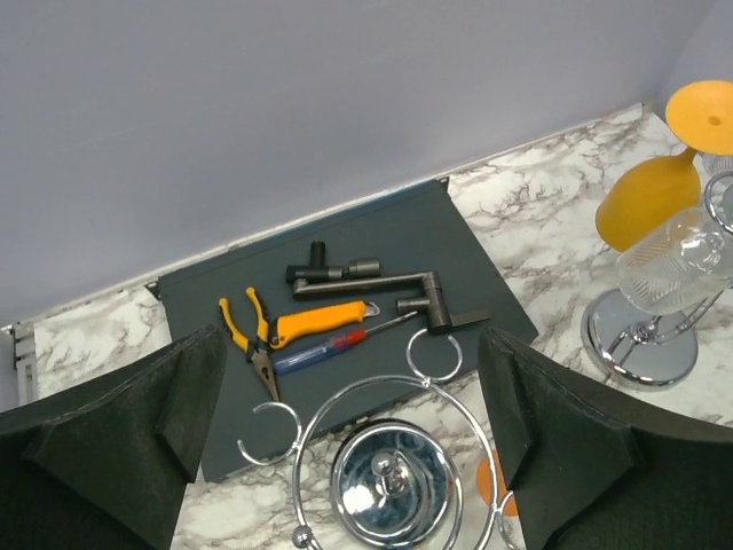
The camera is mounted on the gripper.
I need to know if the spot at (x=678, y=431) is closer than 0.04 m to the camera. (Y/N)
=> N.
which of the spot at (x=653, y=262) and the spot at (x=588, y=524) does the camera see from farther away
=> The spot at (x=653, y=262).
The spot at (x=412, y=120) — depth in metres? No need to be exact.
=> 0.66 m.
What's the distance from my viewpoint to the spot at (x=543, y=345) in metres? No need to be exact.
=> 0.62 m.
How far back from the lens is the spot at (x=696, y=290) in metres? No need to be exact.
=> 0.35 m.
